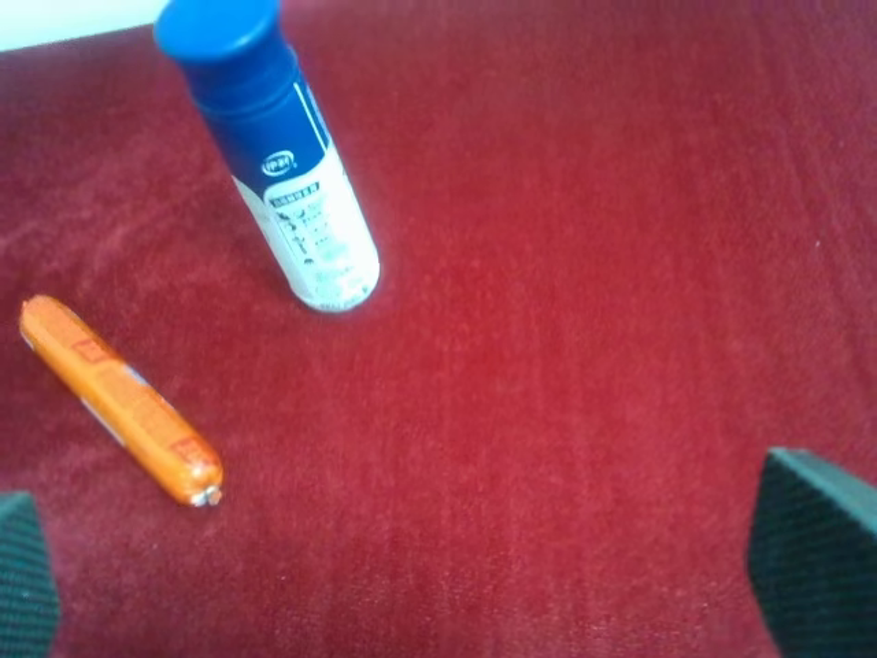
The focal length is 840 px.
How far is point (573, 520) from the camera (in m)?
0.39
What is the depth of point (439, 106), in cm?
53.9
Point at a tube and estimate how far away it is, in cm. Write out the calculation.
Pixel: (121, 398)
Edge pixels: (100, 423), (142, 380)
Size in pixels = sqrt((142 - 100)^2 + (423 - 380)^2) = 60 px
True size ≈ 2.9 cm
Depth = focal length * true size / size in pixels = 840 * 2.9 / 60 = 40.6 cm
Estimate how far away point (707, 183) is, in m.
0.47
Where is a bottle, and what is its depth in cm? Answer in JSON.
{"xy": [281, 165], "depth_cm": 37.1}
